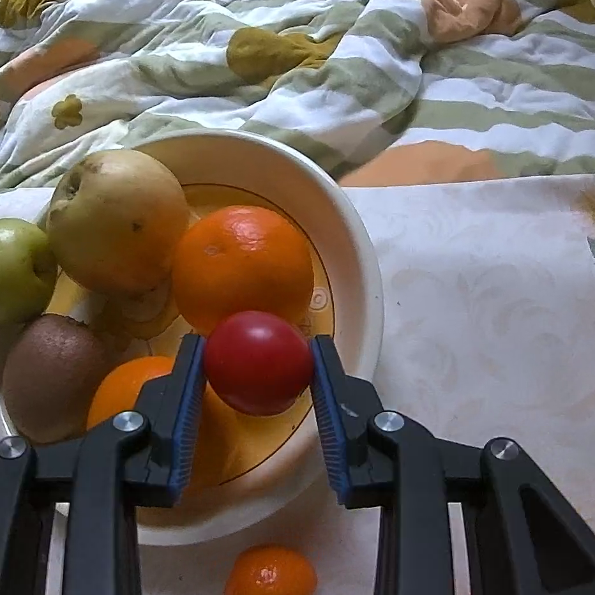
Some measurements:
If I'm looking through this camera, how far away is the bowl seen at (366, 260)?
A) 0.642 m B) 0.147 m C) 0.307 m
B
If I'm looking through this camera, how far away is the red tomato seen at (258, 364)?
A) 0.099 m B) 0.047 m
A
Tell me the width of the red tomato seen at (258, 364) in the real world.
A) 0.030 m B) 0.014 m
A
